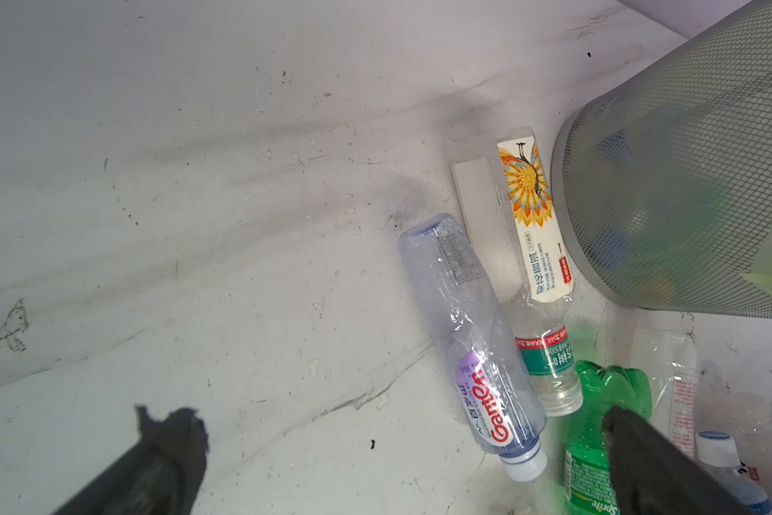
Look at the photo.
Question: Could you tell me the width of the purple-labelled bottle near (472,347)? Measure in centimetres.
Answer: 5.1 cm

Question: need distance the purple-labelled bottle near (472,347) to the green bottle near (585,478)
Measure in centimetres.
Answer: 14.4 cm

